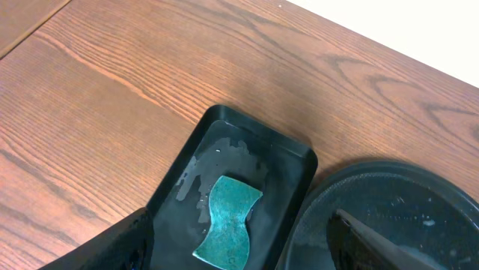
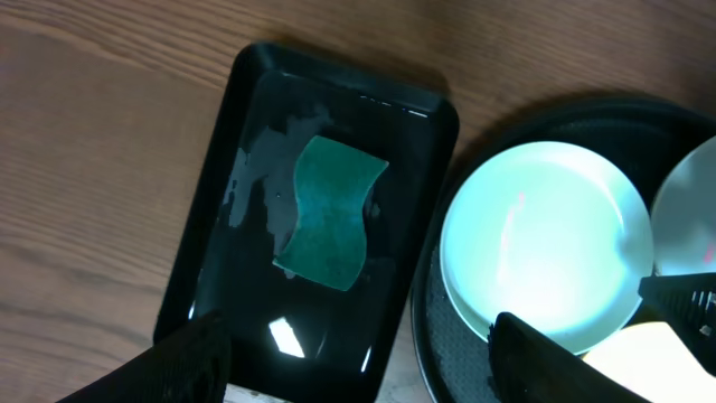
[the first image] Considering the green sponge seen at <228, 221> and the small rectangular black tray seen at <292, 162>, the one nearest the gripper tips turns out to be the green sponge.
